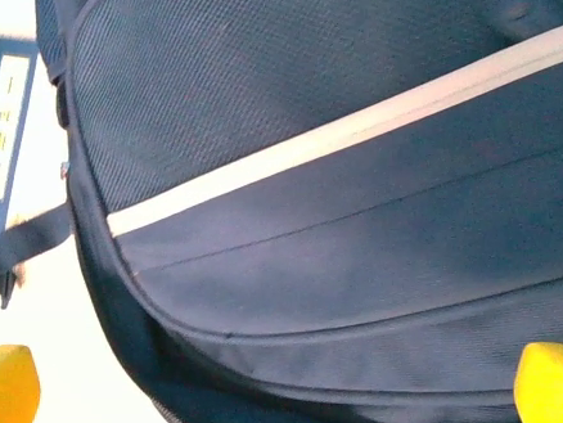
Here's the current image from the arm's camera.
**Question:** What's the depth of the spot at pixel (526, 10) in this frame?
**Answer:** I'd estimate 5.3 inches.

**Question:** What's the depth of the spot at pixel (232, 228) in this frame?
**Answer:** I'd estimate 7.3 inches.

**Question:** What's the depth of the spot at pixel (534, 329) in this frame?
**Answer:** I'd estimate 5.9 inches.

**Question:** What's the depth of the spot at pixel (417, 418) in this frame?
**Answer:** I'd estimate 7.0 inches.

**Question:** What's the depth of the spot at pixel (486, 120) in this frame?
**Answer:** I'd estimate 5.5 inches.

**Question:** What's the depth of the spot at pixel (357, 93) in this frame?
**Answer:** I'd estimate 6.3 inches.

